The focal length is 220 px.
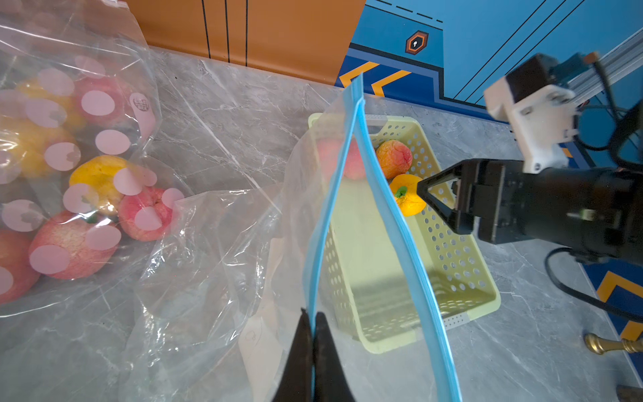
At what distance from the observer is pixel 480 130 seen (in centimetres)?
59.6

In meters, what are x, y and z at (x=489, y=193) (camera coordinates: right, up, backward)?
(0.148, 0.003, -0.191)

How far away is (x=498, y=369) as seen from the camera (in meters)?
0.341

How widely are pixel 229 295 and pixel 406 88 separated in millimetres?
570

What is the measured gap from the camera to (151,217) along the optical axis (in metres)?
0.246

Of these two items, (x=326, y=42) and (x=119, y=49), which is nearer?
(x=119, y=49)

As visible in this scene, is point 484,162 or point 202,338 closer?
point 484,162

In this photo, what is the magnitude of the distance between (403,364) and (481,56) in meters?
0.596

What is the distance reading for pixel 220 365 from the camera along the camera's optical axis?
256mm

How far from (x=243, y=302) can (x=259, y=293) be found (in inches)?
0.82

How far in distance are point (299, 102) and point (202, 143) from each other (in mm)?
205

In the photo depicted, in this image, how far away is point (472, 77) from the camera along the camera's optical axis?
54.6cm

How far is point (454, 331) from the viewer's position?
1.143ft

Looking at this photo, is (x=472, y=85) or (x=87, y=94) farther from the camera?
(x=472, y=85)

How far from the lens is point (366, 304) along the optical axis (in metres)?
0.326

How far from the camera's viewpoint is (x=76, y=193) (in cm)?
21.3

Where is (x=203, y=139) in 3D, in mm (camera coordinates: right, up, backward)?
(-180, 88, -365)
